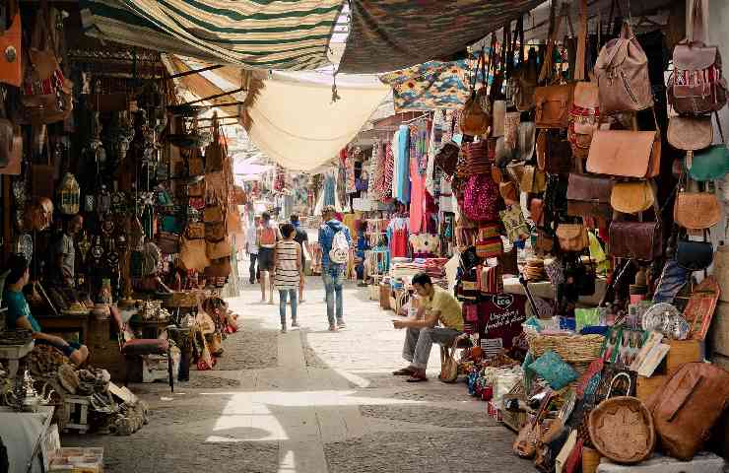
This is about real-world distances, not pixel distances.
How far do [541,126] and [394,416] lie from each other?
2.96m

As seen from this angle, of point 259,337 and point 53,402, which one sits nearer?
point 53,402

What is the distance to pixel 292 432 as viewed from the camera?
7551 mm

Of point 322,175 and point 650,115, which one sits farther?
point 322,175

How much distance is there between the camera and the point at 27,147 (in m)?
7.98

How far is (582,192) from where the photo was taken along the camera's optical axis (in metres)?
6.44

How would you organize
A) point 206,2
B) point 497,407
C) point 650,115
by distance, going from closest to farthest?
point 206,2
point 650,115
point 497,407

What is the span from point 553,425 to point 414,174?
10.8 m

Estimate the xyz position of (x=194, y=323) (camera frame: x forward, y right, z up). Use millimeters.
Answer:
(10641, -1873, -961)

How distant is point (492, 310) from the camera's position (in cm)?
973

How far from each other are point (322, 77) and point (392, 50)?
4515 millimetres

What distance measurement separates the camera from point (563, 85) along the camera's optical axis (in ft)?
21.0

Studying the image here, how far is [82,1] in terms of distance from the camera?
6105 millimetres

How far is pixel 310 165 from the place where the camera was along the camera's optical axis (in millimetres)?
15406

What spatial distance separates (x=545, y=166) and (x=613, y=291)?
113cm

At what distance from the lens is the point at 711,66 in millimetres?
5160

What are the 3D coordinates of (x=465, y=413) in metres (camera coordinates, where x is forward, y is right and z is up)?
(8.34, 0.87, -1.53)

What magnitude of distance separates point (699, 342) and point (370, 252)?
15.9 m

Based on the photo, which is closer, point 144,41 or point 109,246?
point 144,41

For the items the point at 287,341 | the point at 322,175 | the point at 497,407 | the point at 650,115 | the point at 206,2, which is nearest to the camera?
the point at 206,2

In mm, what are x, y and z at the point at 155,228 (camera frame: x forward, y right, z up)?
(10953, -2375, 95)

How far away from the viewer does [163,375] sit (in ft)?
32.2

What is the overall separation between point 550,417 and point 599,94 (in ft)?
7.97
